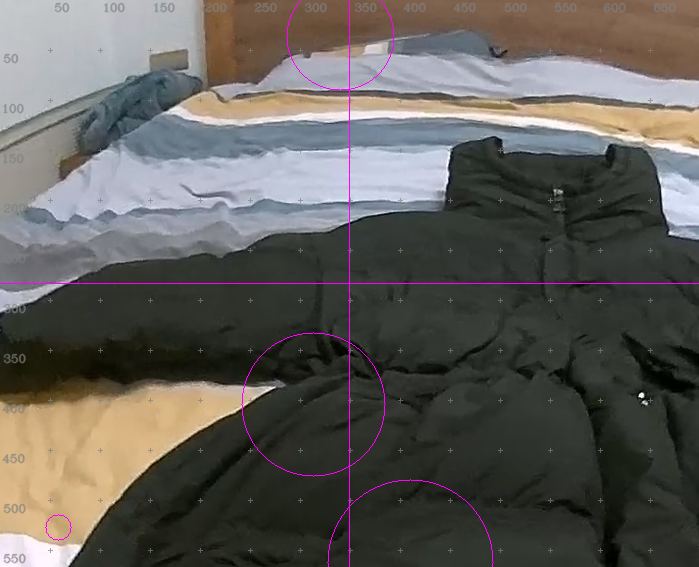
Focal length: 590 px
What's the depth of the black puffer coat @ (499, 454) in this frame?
Roughly 0.286 m.
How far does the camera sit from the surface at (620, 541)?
That's 0.229 m.
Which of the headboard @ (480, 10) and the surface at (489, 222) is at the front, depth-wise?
The surface at (489, 222), it seems.
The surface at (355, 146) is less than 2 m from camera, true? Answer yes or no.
Yes
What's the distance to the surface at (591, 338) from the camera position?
About 0.444 m.
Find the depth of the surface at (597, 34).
I'd say 1.644 m.
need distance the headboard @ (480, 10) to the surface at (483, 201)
It comes to 1.303 m.
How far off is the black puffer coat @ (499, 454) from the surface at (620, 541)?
It's about 0.079 m.
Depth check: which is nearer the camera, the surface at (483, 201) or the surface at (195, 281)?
The surface at (195, 281), it seems.
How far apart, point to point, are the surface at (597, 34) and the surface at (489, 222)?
1.367 m
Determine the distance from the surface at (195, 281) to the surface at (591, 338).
They're about 0.355 m apart.
